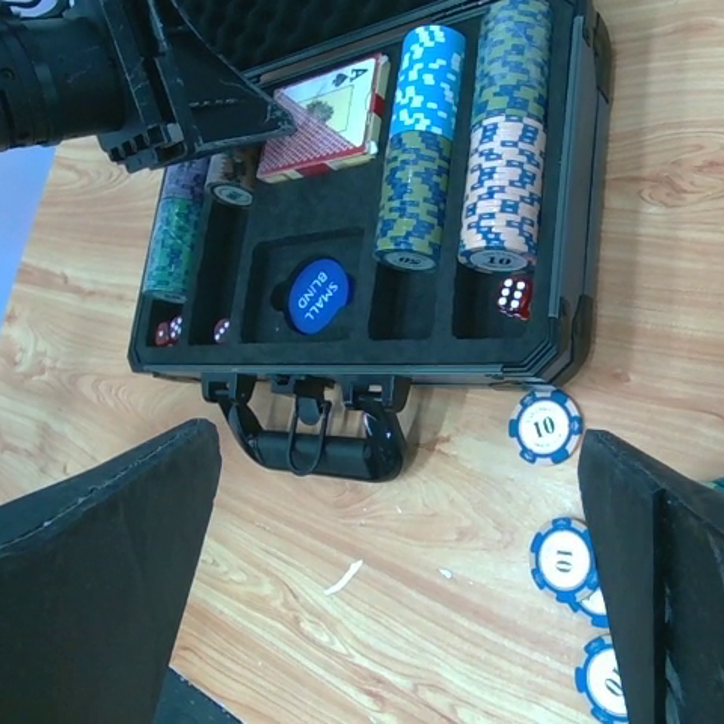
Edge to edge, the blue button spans 47 millimetres.
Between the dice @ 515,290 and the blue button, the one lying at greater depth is the blue button.
